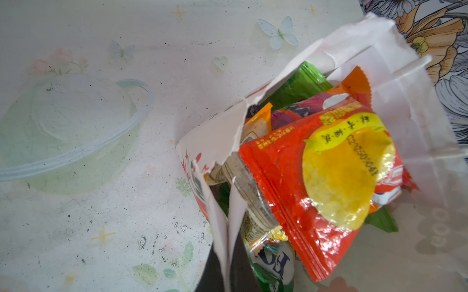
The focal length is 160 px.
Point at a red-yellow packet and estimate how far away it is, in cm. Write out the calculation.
Pixel: (322, 173)
Edge pixels: (275, 216), (394, 148)
Size in pixels = √((394 − 275)² + (216 − 148)²) = 137 px
True size ≈ 7.9 cm
Distance from the camera = focal length × true size ÷ size in pixels = 160 × 7.9 ÷ 137 = 9.2 cm
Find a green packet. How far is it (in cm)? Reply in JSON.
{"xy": [307, 83], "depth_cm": 16.6}
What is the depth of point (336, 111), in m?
0.106
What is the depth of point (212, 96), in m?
0.350
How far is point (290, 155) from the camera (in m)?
0.096
